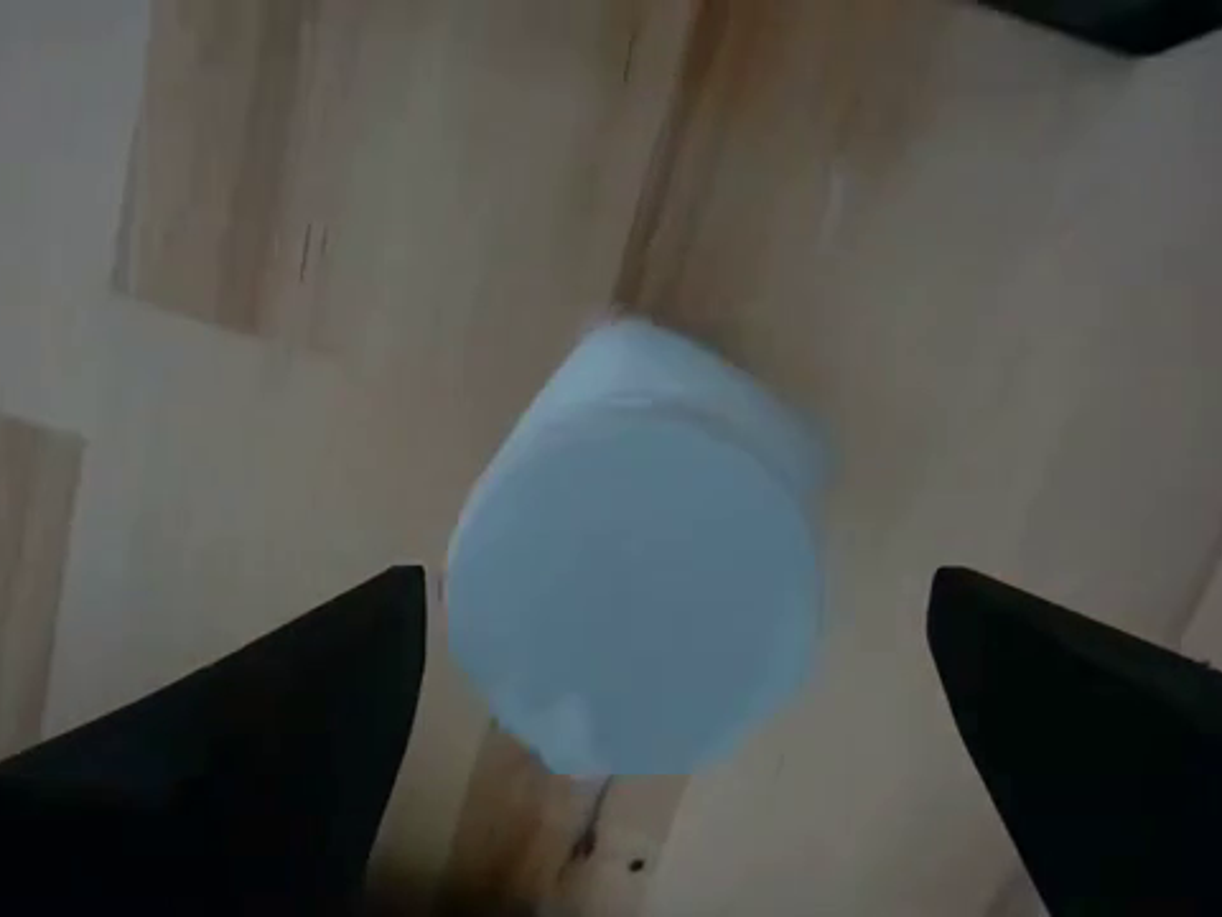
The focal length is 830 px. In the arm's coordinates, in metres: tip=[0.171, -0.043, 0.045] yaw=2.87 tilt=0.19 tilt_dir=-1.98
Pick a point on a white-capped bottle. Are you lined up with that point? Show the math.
White-capped bottle: pixel (630, 607)
Going straight down, the gripper lands at: (692, 609)
Offset right in the image: about -0.009 m
Offset up in the image: about 0.008 m
Image right, in the arm's axes = (cos(yaw), sin(yaw)) = (cos(2.87), sin(2.87)) = (-0.963, 0.268)
Image up, in the arm's axes = (-sin(yaw), cos(yaw)) = (-0.268, -0.963)
Move = offset right * image right + offset up * image up = -0.009 * (-0.963, 0.268) + 0.008 * (-0.268, -0.963) = (0.007, -0.010) m
New position = tip + move = (0.171, -0.043) + (0.007, -0.010) = (0.178, -0.053) m
Length of the move = sqrt(0.007^2 + (-0.010)^2) = 0.012 m
Lined up (within 0.02 m)? 0.012 < 0.02, so yes
